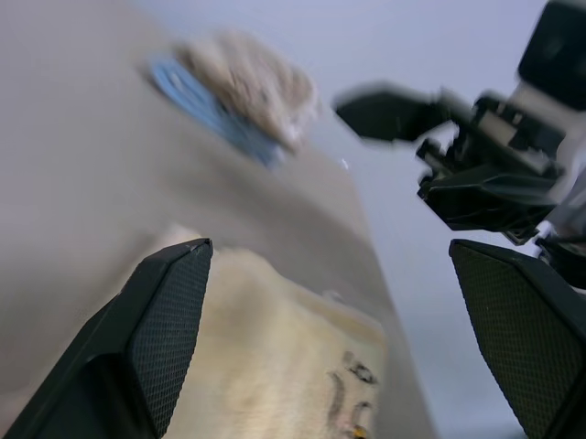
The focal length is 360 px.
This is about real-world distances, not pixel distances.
Compute the norm of the vector from the point at [320, 417] to the point at [160, 361].
16.1 cm
Compute the norm of the vector from the point at [535, 422] to the point at [553, 179].
13.8 cm
Compute the norm of the vector from the point at [512, 253] to the point at [168, 300].
7.7 cm
What distance separates the point at [160, 361] from the camera?
6.8 cm
what is distance of the point at [553, 179] to the camera
16.8 cm
In this photo, does the point at [320, 417] lie less than 30 cm from the point the shot was taken from? Reply YES or NO.
YES
